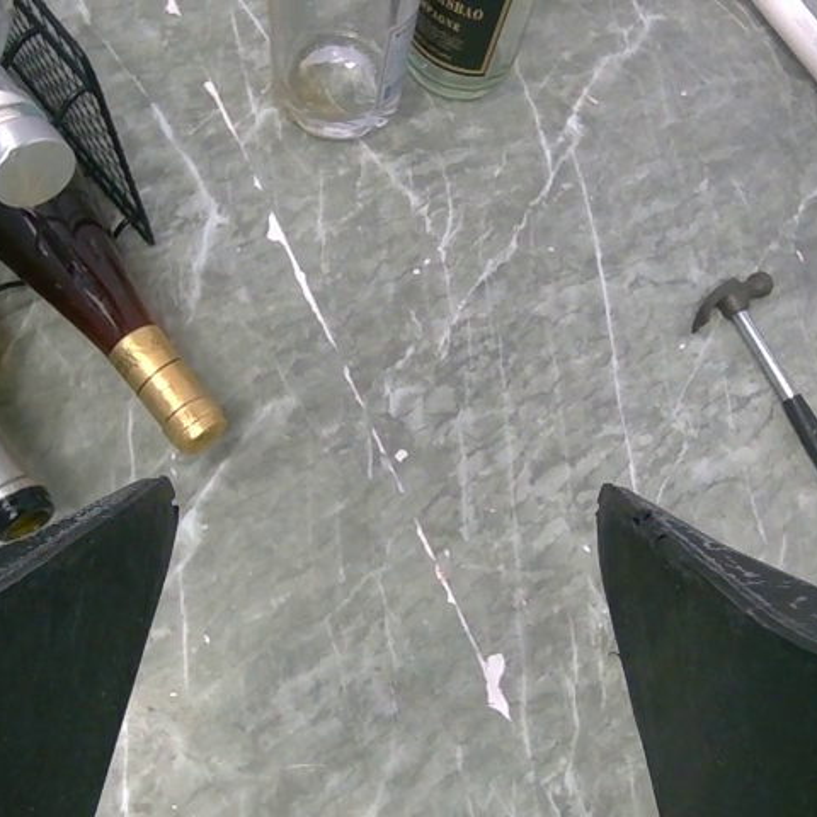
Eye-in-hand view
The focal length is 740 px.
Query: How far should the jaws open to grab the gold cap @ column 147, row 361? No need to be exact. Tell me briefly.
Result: 28 mm wide.
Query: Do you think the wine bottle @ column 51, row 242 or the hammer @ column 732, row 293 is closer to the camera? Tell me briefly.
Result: Closer: the wine bottle
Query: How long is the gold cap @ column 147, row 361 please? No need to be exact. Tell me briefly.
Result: Somewhere around 68 mm.
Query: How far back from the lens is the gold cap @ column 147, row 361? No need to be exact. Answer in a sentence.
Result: That's 360 mm.
